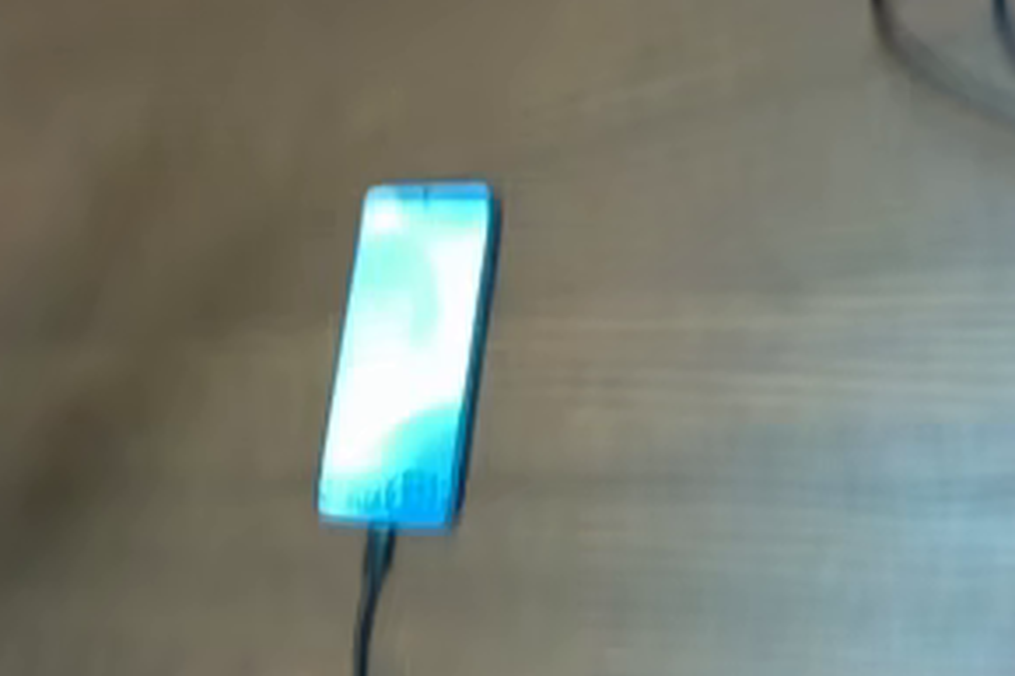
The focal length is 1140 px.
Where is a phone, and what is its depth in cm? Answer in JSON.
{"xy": [411, 359], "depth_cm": 53.8}
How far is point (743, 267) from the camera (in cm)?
48.8
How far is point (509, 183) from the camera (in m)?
0.546
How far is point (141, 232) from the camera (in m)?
0.637
